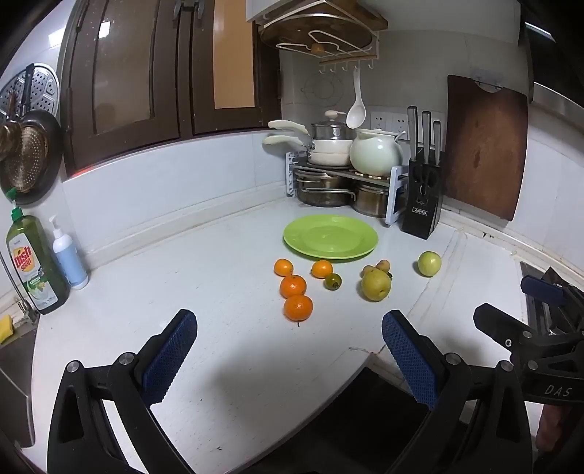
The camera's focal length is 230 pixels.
Of the black knife block at 424,183 and the small greenish fruit at 429,262, the smaller one in real life is the small greenish fruit.
For the orange at 299,305 to get to the small greenish fruit at 429,262, it must be dragged across the image to the right.
The horizontal direction the orange at 299,305 must move in the image to reach the black knife block at 424,183 is right.
Distance to the camera of the orange at 299,305, compared with the black knife block at 424,183: closer.
Vertical direction of the black knife block at 424,183 from the orange at 299,305 in the frame: up
